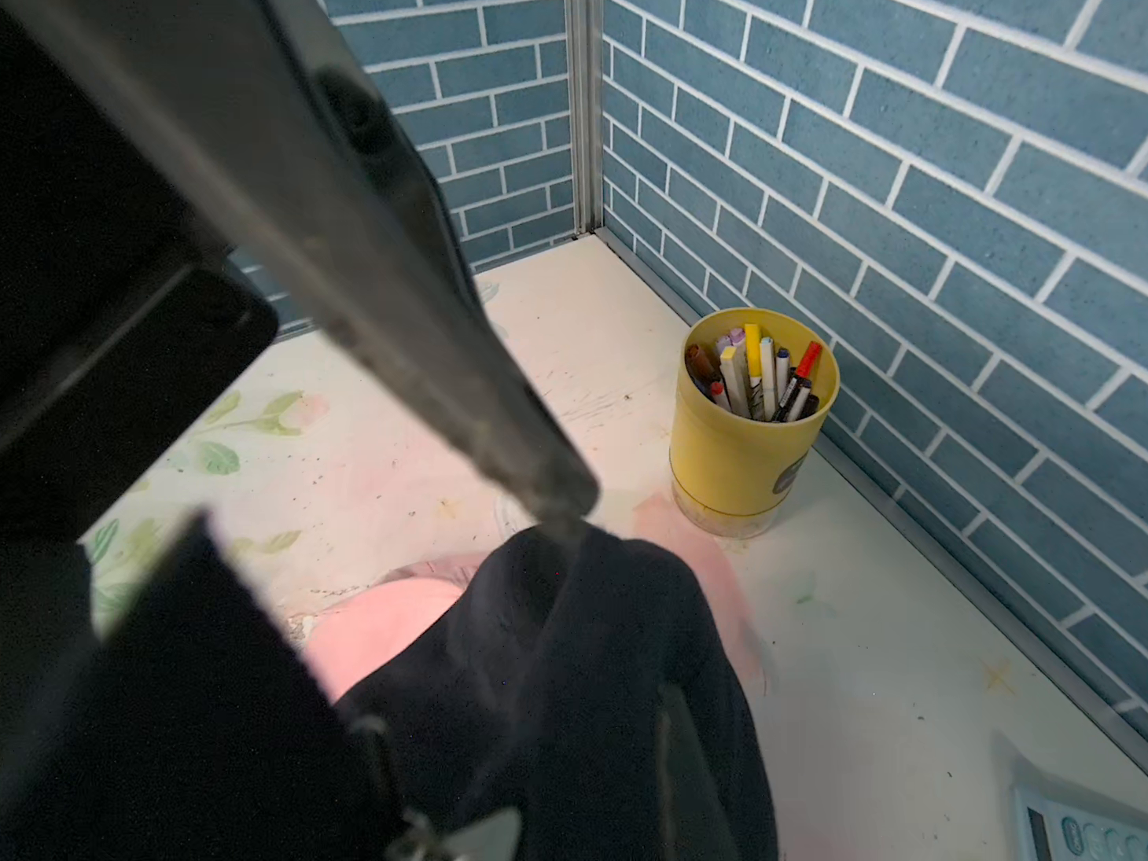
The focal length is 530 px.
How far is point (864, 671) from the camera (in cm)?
41.4
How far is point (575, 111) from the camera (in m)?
0.688
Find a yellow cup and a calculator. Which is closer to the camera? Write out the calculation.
Yellow cup: pixel (737, 459), depth ~ 38.6 cm
Calculator: pixel (1062, 833), depth ~ 33.5 cm
Compare the depths: 33.5 < 38.6
Answer: calculator
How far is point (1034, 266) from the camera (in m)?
0.347
